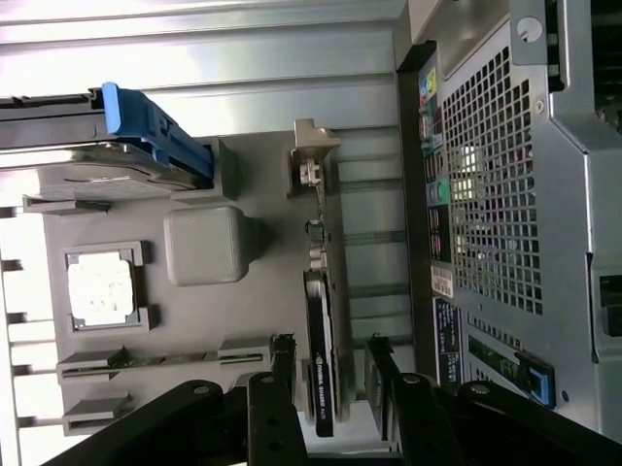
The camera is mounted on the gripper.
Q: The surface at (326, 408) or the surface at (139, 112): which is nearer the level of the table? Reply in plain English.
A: The surface at (326, 408) is lower.
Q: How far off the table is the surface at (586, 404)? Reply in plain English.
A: Its height is 153 mm.
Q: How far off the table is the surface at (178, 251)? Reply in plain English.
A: It's 140 mm up.
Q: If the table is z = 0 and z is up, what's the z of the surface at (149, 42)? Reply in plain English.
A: It's 0 mm up.
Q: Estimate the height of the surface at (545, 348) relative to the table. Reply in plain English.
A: Its height is 134 mm.
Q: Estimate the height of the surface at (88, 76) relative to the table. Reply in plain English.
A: It's 0 mm up.
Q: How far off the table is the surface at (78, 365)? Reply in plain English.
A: Its height is 24 mm.
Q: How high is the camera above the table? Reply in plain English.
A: The camera is at 280 mm.
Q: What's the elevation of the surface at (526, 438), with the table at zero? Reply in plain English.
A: It's 198 mm up.
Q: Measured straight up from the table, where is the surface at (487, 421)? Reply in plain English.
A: Its height is 188 mm.
